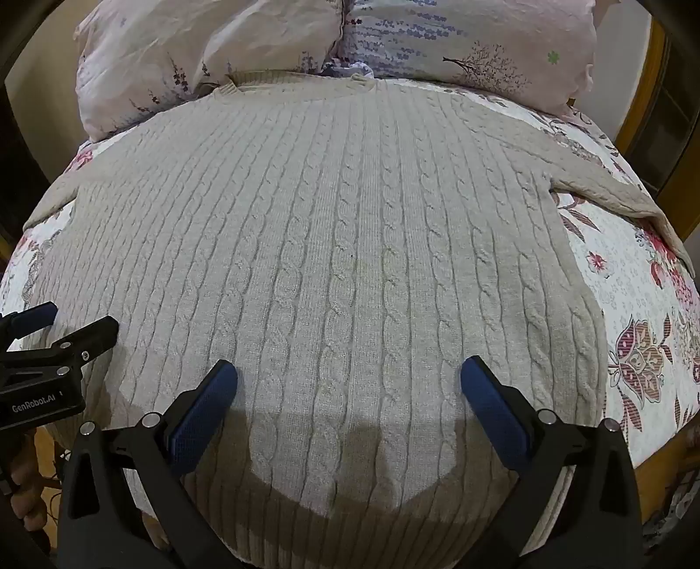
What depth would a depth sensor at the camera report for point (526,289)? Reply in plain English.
Somewhere near 123 mm.
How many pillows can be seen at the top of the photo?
There are two pillows.
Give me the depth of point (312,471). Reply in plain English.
Roughly 87 mm.
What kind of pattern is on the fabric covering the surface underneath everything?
The fabric has a floral pattern on a white background.
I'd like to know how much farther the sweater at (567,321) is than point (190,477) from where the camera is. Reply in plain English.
Something like 29 mm.
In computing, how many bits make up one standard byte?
Eight bits
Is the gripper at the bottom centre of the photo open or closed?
Open
